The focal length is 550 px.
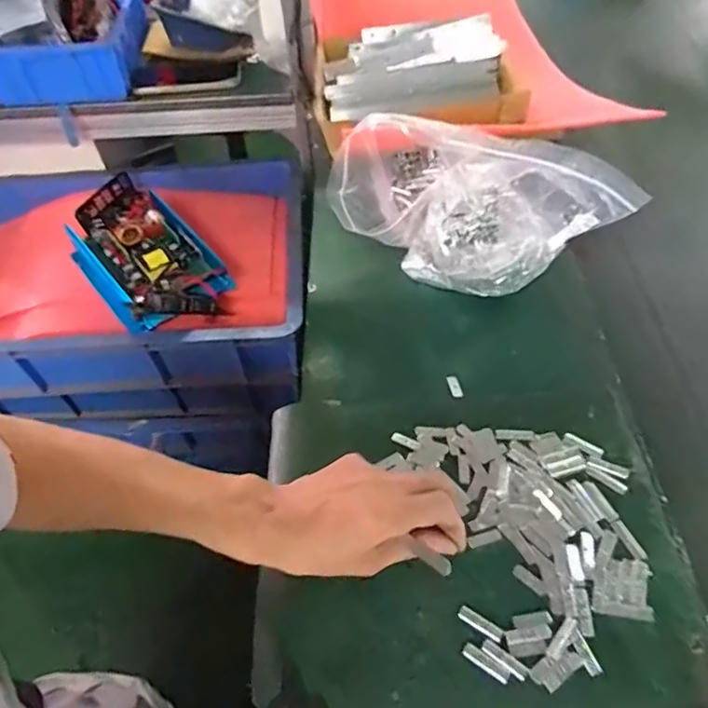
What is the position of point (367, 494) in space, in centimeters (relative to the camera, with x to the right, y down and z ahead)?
(0.9, 8.9, 35.2)

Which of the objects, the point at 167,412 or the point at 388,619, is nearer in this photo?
the point at 388,619

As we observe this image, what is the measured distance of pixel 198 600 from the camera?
1.084 metres

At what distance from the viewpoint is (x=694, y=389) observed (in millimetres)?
1112

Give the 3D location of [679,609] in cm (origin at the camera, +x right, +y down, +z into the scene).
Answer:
(21.9, 17.2, 37.2)

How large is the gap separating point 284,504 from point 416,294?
30.3 centimetres

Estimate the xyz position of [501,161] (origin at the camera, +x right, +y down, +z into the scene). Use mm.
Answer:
(126, -164, 472)

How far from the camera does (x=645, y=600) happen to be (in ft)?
1.233

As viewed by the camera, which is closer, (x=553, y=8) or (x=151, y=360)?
(x=151, y=360)

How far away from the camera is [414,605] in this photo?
384mm

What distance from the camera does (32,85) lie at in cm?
80.7

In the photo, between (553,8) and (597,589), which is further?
(553,8)

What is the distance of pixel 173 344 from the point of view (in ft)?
2.409

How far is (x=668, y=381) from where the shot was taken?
45.40 inches

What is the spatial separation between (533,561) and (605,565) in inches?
1.99

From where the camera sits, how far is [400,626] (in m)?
0.377

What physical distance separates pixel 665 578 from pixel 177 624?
93.9 cm

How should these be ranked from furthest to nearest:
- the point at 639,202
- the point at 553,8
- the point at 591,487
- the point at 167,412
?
the point at 553,8, the point at 167,412, the point at 639,202, the point at 591,487

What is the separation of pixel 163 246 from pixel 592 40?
3.414 ft

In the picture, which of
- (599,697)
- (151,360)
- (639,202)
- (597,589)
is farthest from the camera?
(151,360)

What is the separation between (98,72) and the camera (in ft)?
2.667

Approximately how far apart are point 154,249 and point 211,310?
14.7cm

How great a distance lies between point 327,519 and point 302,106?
0.688m
